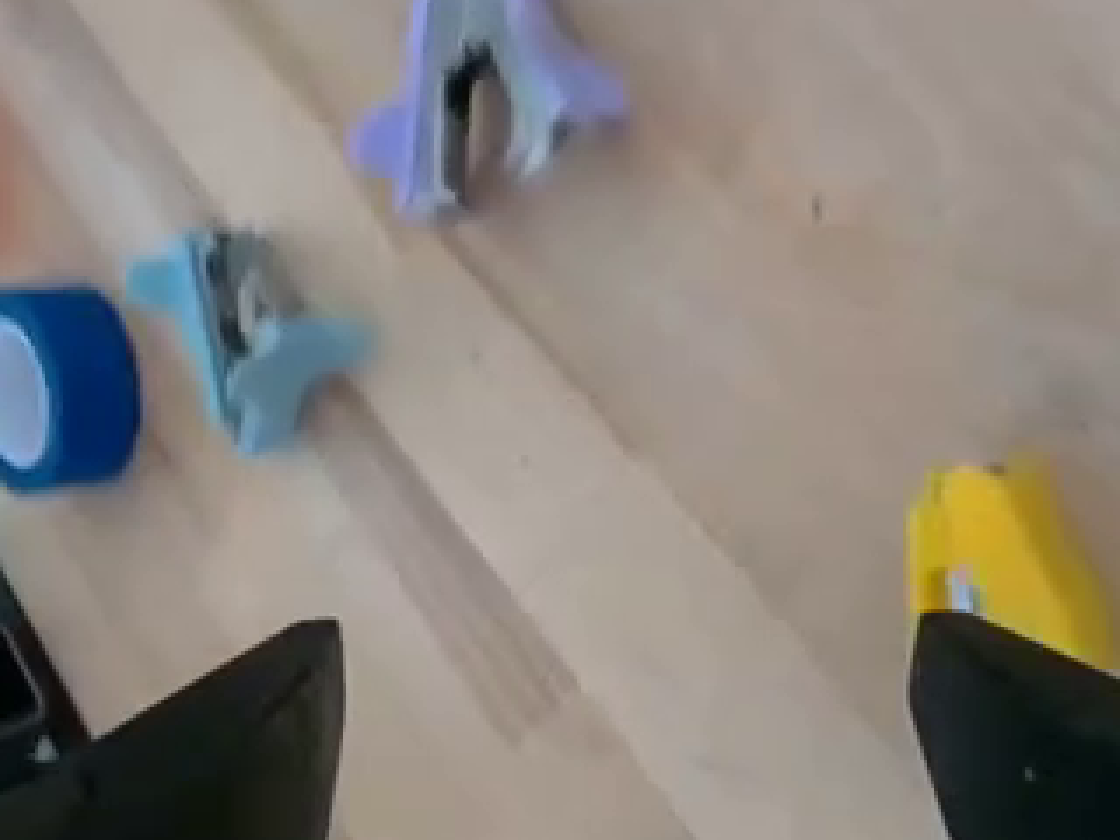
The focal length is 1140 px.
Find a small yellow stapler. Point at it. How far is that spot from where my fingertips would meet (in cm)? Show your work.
Where the fingertips would meet: at (626, 657), depth ≈ 10.9 cm
Small yellow stapler: at (995, 565), depth ≈ 15.8 cm
Forward = object depth - fingertip depth = 15.8 - 10.9 = 4.9 cm
Right of the fingertips ≈ 5.7 cm
Down from the fingertips ≈ -0.4 cm
Straight-line distance = √(forward² + right² + down²) = √(4.9² + 5.7² + (-0.4)²) = 7.5 cm
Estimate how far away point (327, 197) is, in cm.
26.1
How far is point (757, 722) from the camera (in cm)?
20.6
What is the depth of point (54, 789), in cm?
7.0
